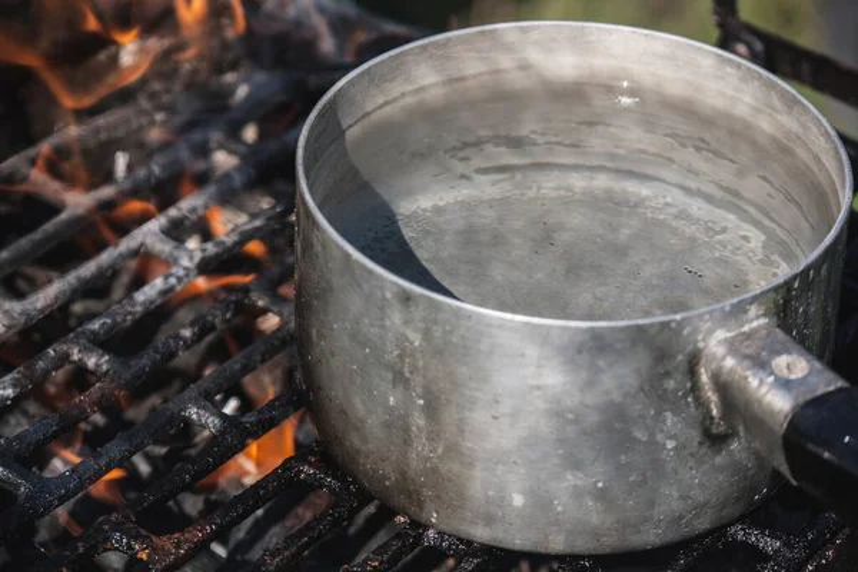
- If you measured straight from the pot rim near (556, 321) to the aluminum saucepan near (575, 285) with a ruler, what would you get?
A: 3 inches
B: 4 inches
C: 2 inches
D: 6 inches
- B
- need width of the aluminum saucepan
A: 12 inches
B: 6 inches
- B
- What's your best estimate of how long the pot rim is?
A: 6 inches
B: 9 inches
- A
